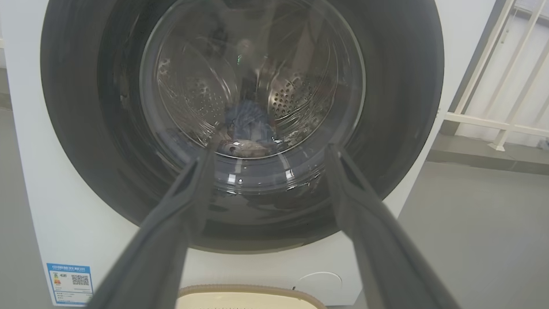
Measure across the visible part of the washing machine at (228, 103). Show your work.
Actual size: about 59.0 cm
Opposite edges: (12, 103), (449, 103)
Size in the image = 449 - 12 = 437 px
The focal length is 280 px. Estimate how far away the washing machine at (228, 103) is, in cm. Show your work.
Depth = focal length * actual size / size in the image = 280 * 59.0 / 437 = 37.8 cm
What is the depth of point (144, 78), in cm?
35.1
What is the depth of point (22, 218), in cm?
63.5
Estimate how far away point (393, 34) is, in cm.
33.5
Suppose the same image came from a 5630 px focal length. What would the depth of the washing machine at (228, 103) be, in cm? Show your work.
Depth = focal length * actual size / size in the image = 5630 * 59.0 / 437 = 760.1 cm
